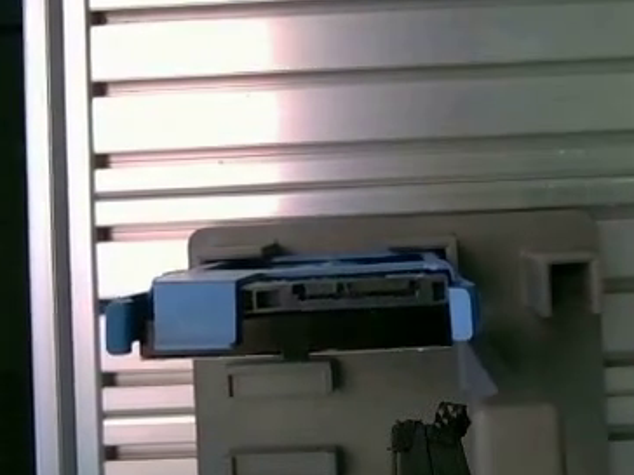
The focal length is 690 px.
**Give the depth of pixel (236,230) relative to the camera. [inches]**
~14.8 inches

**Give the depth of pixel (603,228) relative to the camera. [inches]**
~14.2 inches

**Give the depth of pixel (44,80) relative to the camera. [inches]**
~15.3 inches

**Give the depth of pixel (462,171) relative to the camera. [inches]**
~14.5 inches

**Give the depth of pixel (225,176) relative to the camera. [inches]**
~15.1 inches

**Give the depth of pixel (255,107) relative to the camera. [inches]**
~14.9 inches

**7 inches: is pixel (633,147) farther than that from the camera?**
yes

